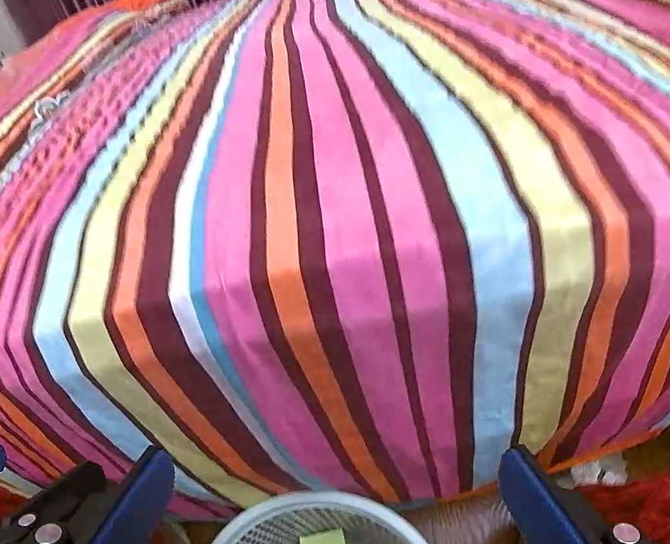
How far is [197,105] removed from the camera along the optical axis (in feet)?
1.120

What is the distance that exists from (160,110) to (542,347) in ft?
1.317

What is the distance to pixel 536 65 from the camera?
0.282m

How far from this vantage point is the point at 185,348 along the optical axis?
0.658ft

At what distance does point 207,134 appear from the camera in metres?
0.286

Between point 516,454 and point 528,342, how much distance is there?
0.125 metres

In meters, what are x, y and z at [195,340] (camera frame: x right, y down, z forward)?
(-0.073, 0.034, 0.198)

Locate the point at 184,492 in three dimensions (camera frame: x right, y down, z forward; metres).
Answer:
(-0.143, 0.200, 0.313)

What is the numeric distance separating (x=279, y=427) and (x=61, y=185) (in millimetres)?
307

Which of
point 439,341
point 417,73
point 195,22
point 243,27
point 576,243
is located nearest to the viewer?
point 576,243

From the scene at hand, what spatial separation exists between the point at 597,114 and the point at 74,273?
36.3cm

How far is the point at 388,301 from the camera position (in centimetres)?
18.6

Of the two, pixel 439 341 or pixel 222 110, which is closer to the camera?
pixel 439 341

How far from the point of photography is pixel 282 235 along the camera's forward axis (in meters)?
0.197

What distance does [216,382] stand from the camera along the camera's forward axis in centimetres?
21.3

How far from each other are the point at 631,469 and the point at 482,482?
0.976 ft

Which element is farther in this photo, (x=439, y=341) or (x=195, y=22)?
(x=195, y=22)

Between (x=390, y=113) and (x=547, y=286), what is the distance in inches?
5.69

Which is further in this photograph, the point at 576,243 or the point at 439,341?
the point at 439,341

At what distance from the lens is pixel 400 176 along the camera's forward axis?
8.00 inches

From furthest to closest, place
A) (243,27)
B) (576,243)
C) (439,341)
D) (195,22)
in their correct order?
1. (195,22)
2. (243,27)
3. (439,341)
4. (576,243)

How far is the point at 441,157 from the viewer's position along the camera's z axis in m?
0.207

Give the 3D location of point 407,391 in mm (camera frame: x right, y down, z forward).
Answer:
(43, 69, 223)
